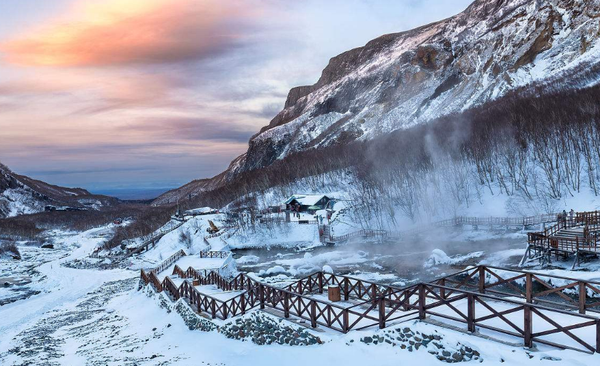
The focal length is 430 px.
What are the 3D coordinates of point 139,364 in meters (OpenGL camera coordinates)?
(-6.86, -7.76, -18.23)

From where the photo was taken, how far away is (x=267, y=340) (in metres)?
17.4

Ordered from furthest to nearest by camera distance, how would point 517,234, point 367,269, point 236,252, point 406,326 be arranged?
point 236,252 → point 517,234 → point 367,269 → point 406,326

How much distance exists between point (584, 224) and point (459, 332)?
34.9 m

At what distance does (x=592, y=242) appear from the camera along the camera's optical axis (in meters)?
31.8

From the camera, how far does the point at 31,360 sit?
898 inches

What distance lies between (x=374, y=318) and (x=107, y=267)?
65895mm

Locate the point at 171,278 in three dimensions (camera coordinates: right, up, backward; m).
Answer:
(-10.98, -8.17, -36.66)

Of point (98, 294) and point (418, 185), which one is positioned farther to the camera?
point (418, 185)

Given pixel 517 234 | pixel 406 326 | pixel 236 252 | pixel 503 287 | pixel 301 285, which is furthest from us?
pixel 236 252

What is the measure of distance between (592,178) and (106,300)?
215ft

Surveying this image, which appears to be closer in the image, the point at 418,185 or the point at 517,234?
the point at 517,234

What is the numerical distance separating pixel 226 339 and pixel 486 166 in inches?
2700

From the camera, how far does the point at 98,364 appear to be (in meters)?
19.4

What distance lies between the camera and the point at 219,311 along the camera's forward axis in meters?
21.9

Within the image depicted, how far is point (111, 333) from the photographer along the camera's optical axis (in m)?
26.4

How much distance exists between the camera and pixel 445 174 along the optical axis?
79.1 meters

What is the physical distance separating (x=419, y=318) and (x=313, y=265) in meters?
33.8

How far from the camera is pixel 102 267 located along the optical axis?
233 ft

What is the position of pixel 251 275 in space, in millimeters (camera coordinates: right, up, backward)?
(-4922, -9328, -43094)

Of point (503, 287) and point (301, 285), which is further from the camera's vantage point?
point (503, 287)

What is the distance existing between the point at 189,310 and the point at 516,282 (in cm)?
2222

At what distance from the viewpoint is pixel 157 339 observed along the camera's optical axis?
2289 centimetres
